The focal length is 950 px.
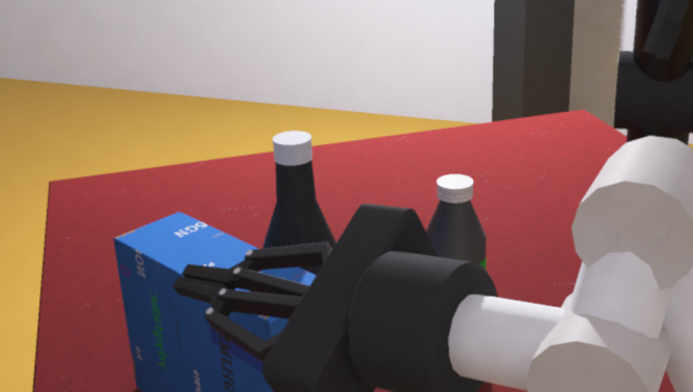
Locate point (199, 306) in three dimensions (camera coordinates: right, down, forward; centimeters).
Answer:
(-11.0, 8.3, 70.5)

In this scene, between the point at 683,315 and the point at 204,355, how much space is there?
39.1 centimetres

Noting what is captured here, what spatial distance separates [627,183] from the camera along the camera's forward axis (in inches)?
16.54

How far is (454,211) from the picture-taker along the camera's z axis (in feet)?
2.59

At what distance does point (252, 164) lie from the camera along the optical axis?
1.30 metres

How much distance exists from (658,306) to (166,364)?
456 millimetres

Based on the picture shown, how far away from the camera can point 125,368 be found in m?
0.86

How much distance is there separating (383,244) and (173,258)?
10.35 inches

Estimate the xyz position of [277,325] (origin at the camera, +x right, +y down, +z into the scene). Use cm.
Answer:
(-4.7, 8.9, 64.8)

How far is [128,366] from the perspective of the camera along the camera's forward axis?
86.3 cm

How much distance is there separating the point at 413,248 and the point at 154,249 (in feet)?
0.93

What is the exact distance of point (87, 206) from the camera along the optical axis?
1.20 meters

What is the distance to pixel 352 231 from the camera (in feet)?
1.77

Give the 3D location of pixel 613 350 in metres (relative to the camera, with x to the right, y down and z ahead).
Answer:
(0.115, 0.066, 0.412)

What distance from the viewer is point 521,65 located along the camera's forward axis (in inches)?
102.45

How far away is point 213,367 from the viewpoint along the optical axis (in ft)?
2.36
